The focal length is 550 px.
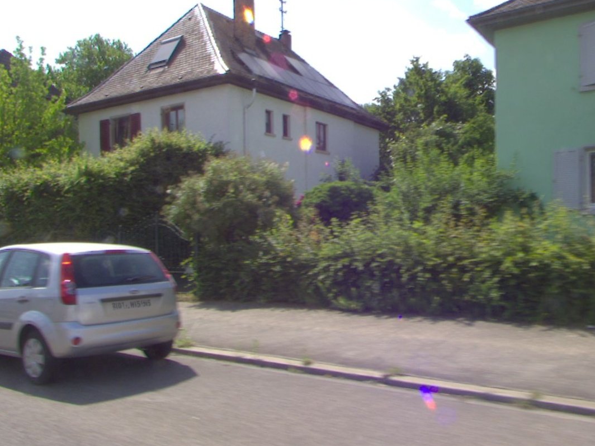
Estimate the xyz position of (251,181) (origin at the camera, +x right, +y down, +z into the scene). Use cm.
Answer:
(-105, -93, 1323)

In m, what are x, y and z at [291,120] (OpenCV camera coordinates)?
(-0.22, -4.13, 23.26)

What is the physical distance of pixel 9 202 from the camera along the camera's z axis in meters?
18.4

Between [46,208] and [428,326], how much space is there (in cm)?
1270

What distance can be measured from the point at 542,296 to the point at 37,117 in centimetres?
2110

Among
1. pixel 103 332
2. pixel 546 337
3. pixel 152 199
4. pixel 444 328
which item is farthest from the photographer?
pixel 152 199

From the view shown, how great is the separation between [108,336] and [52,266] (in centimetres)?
94

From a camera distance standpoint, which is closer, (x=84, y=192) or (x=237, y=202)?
(x=237, y=202)

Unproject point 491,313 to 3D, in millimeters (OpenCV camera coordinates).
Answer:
(3217, 1447, 8797)

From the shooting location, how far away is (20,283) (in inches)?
260

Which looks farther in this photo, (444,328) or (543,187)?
(543,187)

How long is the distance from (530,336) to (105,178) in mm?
12738

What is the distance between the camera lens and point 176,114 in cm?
2250

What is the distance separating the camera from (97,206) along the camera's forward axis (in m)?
16.0

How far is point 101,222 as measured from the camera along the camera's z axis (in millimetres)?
16007

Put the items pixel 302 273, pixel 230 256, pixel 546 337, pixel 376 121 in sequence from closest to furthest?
pixel 546 337 → pixel 302 273 → pixel 230 256 → pixel 376 121

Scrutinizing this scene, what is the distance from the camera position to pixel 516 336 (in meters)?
7.44

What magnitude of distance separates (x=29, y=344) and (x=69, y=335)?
1.98 feet

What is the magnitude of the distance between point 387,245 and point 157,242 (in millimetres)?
9124

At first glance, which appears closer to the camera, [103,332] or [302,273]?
[103,332]

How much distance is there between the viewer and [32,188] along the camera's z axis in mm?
17065

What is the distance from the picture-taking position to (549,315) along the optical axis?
8.17 meters

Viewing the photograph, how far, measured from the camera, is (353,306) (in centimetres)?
993
